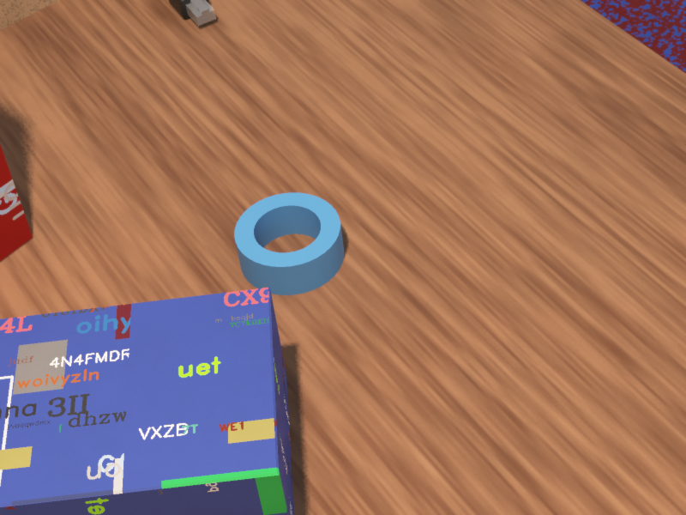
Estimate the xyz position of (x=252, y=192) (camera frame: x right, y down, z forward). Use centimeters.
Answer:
(-4.6, -3.3, 71.4)

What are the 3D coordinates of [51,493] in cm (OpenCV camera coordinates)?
(-10.8, 8.7, 52.1)

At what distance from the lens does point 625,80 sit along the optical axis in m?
0.75

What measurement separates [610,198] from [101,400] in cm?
27.5

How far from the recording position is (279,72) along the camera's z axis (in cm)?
78.2

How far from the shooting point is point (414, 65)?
77.5cm

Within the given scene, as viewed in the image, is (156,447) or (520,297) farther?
(520,297)

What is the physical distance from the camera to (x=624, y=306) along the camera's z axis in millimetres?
636

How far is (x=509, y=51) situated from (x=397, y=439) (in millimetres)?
272

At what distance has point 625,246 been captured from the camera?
0.66 meters

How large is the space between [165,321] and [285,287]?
0.305 ft

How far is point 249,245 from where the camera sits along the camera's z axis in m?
0.66

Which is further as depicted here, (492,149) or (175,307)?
(492,149)

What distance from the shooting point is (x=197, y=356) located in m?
0.56

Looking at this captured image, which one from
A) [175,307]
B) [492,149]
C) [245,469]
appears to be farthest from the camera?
[492,149]

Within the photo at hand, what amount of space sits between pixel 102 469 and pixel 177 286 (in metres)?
0.16

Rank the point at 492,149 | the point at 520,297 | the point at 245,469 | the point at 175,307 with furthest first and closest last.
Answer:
1. the point at 492,149
2. the point at 520,297
3. the point at 175,307
4. the point at 245,469

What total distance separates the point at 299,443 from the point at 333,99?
23.1 cm

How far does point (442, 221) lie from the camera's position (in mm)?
686

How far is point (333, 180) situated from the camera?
0.71m

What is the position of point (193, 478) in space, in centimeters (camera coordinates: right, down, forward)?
(-5.5, 8.1, 51.9)

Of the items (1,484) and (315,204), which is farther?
(315,204)
